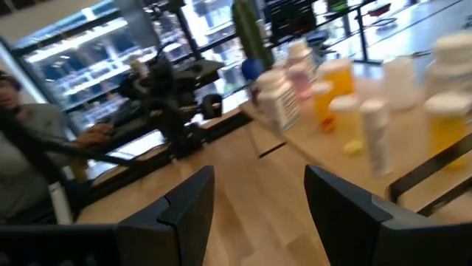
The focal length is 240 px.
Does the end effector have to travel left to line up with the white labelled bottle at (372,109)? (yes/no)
no

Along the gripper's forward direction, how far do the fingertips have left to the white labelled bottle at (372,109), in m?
0.096 meters

